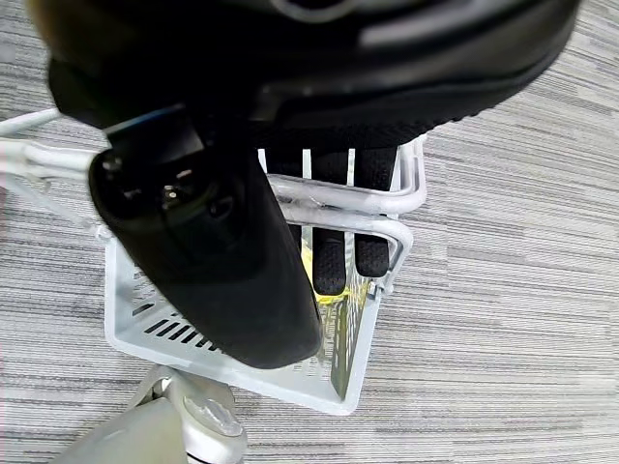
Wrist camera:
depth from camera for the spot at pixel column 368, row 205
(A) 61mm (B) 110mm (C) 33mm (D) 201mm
(B)
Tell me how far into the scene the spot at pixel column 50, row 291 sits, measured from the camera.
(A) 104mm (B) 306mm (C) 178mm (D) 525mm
(D)
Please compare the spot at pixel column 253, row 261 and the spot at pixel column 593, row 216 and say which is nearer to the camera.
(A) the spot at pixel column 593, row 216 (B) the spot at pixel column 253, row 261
(B)
